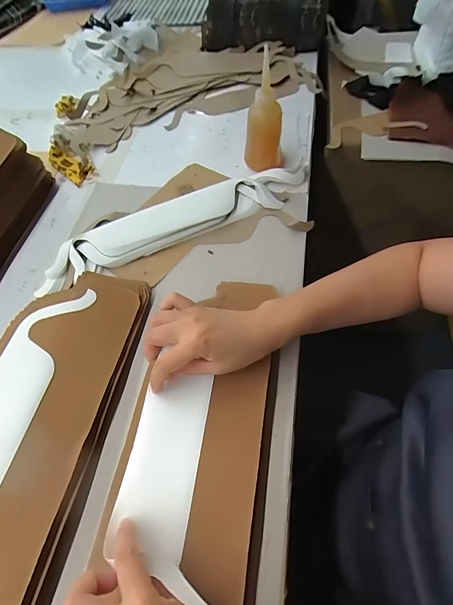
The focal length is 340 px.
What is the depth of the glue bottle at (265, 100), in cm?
49.5
